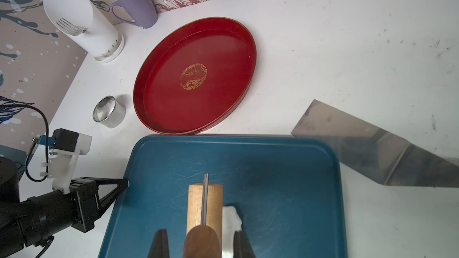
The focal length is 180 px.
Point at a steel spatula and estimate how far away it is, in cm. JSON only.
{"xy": [378, 150], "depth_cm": 25.8}
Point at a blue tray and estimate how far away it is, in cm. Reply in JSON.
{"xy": [293, 201], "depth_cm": 26.7}
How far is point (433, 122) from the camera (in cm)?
24.9
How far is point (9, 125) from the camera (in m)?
0.547
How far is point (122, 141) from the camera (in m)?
0.438
